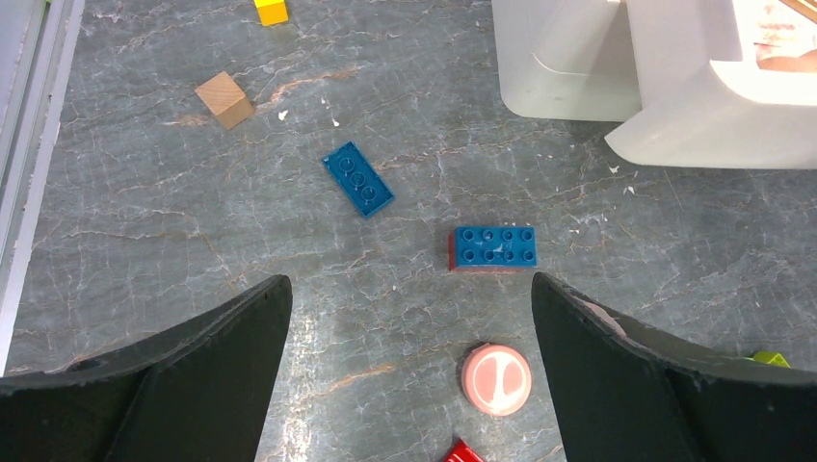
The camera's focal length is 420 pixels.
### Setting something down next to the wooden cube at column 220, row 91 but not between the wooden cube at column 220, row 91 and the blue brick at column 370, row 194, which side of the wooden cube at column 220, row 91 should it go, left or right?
Left

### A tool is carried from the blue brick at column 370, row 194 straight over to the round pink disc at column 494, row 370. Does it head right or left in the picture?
Right

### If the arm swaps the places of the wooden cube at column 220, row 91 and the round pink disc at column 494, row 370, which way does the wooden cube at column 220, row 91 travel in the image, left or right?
Right

